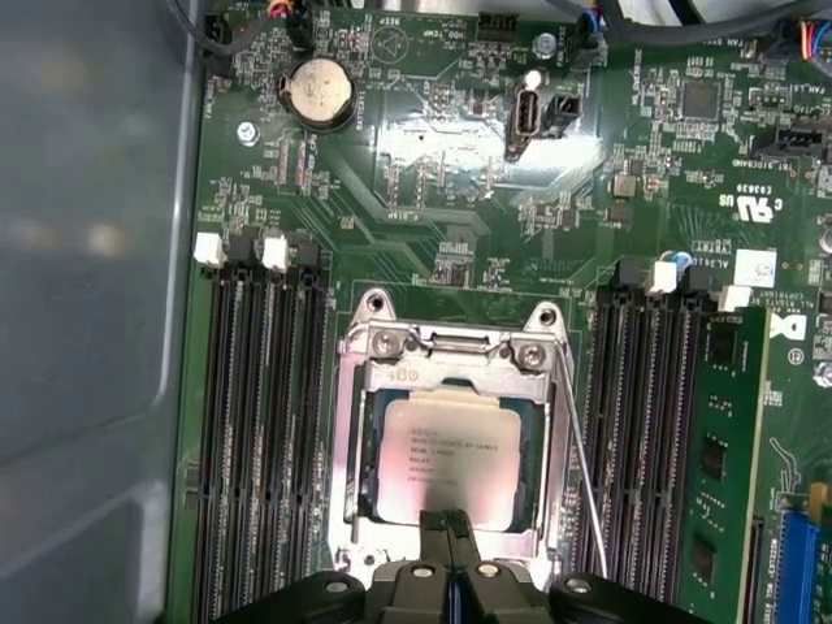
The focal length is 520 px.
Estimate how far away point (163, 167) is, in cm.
15.5
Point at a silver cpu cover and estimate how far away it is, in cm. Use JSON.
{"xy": [449, 447], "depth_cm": 16.0}
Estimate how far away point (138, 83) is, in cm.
13.8
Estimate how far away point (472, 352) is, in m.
0.162
